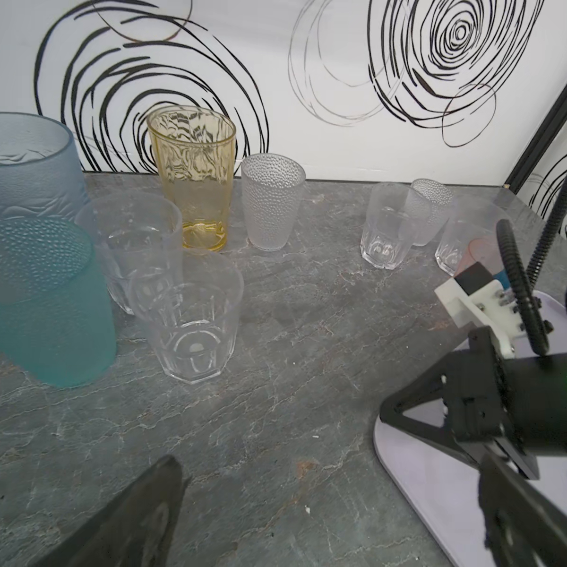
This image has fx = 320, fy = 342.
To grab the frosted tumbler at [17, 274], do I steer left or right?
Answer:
left
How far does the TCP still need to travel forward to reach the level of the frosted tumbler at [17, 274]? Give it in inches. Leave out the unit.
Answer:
6.2
